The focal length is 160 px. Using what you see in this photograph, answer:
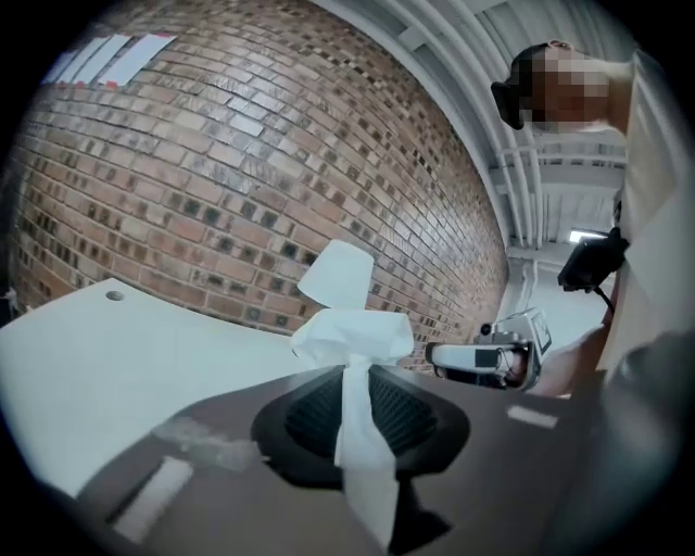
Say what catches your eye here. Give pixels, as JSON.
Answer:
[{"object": "crumpled white tissue", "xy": [350, 326]}]

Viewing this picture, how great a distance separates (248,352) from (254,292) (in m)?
0.195

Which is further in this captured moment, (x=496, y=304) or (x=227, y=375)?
(x=496, y=304)

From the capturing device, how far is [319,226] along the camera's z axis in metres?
0.547

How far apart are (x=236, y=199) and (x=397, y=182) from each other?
65.2 centimetres

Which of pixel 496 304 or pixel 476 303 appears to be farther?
pixel 496 304

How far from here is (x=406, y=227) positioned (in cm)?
75.2

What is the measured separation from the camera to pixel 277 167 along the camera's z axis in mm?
430

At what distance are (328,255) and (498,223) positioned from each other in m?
2.231

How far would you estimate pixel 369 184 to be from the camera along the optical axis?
60.4 cm

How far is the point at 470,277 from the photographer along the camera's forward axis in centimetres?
129.4

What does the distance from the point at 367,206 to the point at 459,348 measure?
60.5 centimetres

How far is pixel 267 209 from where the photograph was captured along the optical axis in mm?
449

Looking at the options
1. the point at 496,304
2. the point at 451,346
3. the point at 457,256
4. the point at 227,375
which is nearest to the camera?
the point at 451,346

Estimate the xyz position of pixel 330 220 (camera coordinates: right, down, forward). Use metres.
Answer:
(-0.073, -0.220, 0.561)

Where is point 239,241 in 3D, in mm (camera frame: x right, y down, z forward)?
(-334, -123, 430)

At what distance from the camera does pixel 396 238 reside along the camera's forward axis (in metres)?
0.733

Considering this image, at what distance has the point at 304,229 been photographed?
52.3 centimetres
